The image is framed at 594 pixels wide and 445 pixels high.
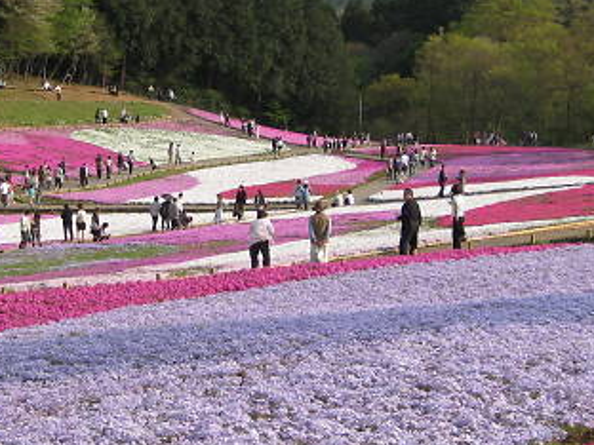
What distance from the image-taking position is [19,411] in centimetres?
1503

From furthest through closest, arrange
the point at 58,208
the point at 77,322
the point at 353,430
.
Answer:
the point at 58,208 > the point at 77,322 > the point at 353,430

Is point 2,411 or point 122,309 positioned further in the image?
point 122,309

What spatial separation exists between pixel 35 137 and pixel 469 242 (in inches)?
1819

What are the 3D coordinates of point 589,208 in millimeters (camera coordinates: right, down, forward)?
(10542, -556, 42517)

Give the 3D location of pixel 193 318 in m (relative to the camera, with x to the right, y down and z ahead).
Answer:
(-1.95, 1.79, 21.74)

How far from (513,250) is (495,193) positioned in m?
24.1

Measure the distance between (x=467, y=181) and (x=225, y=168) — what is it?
1718cm

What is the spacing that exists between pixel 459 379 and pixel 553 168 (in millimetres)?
54405

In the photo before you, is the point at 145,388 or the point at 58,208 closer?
the point at 145,388

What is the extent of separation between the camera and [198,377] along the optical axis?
1653cm

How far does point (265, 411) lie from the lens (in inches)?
576

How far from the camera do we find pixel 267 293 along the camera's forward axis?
24.6 meters

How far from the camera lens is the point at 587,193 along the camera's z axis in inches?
1925

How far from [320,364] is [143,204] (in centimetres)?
3724

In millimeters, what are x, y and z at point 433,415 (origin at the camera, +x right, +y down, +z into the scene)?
(1644, 2338, 14399)

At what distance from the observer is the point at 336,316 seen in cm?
2075

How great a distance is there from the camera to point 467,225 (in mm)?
40378

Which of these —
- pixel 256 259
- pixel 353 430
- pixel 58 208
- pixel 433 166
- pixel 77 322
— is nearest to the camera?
pixel 353 430

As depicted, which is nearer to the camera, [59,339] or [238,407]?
[238,407]

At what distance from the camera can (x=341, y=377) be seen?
16.2m

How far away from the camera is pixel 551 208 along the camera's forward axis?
43898mm

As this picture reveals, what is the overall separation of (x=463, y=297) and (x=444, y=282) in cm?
200
